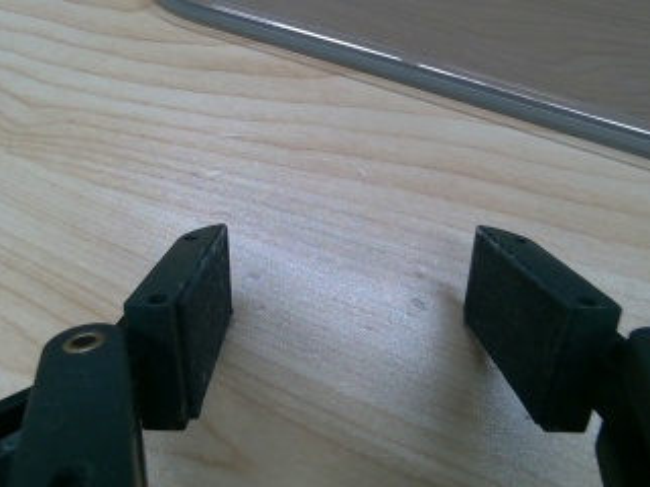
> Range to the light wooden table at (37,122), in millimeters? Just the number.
134
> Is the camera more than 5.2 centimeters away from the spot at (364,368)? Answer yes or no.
yes
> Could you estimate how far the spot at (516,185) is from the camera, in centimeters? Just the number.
12.6
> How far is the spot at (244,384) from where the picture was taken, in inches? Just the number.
3.8
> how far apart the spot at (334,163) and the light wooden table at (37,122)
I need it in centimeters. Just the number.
9.3
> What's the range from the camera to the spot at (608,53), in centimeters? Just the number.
15.3
